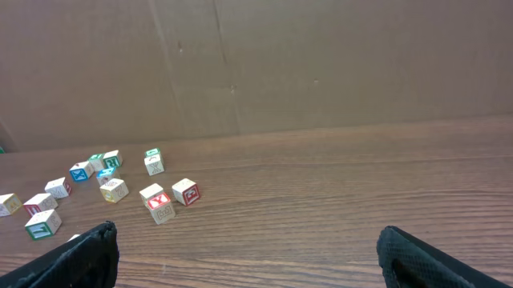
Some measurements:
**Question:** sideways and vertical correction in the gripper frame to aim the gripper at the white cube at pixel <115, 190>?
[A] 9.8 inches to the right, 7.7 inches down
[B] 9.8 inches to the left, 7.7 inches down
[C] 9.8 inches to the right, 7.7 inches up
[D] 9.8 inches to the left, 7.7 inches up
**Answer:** [B] 9.8 inches to the left, 7.7 inches down

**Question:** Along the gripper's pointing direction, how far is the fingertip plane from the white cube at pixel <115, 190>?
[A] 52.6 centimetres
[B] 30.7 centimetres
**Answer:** [B] 30.7 centimetres

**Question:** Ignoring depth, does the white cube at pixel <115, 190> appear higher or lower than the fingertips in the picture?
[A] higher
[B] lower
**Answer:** [A] higher

